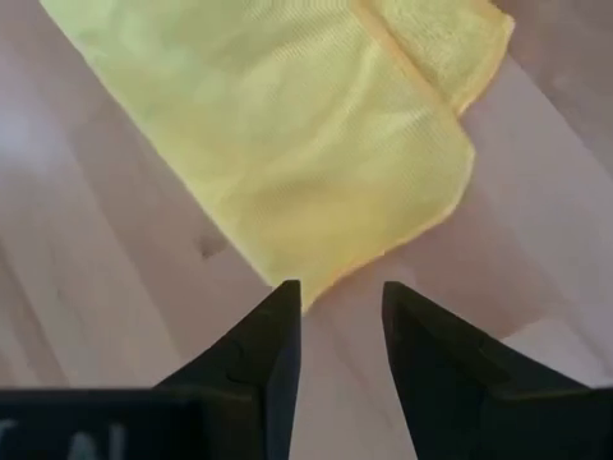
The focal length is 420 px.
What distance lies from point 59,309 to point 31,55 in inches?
7.10

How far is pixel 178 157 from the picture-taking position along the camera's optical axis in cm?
24.2

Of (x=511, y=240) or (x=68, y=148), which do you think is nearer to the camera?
(x=511, y=240)

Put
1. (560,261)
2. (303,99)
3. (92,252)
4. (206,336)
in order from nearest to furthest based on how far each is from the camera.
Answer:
1. (560,261)
2. (303,99)
3. (206,336)
4. (92,252)

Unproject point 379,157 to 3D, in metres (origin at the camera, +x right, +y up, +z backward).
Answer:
(0.035, 0.034, -0.198)

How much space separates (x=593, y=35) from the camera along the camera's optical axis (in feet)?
0.561

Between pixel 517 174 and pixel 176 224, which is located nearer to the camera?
pixel 517 174

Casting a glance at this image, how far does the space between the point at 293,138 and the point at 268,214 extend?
41mm

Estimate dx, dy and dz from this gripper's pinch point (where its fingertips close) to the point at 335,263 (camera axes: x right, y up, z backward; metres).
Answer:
(0.003, 0.001, -0.099)

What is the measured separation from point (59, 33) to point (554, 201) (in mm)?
320

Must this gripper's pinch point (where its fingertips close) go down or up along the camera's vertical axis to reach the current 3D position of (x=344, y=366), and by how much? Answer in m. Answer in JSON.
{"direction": "down", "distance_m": 0.051}

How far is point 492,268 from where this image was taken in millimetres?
186

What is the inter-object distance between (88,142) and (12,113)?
7.9 centimetres

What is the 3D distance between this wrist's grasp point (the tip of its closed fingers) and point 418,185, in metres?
0.101

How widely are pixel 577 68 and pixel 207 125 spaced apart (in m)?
0.182

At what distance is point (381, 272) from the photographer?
0.672ft

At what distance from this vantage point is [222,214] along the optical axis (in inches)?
9.04

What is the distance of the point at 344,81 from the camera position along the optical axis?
0.203 metres

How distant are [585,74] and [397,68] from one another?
0.079m

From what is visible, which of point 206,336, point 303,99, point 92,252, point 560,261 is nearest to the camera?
point 560,261

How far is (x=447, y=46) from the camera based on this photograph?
0.622 ft

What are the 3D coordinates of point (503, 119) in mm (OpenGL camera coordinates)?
(89, 50, -184)

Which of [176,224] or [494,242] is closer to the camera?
[494,242]

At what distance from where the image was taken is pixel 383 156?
197 millimetres

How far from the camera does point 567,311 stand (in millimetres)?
175

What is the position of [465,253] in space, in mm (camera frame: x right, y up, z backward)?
(74, -11, -190)

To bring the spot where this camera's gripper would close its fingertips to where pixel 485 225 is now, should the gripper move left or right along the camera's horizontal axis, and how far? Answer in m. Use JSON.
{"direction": "right", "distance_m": 0.070}
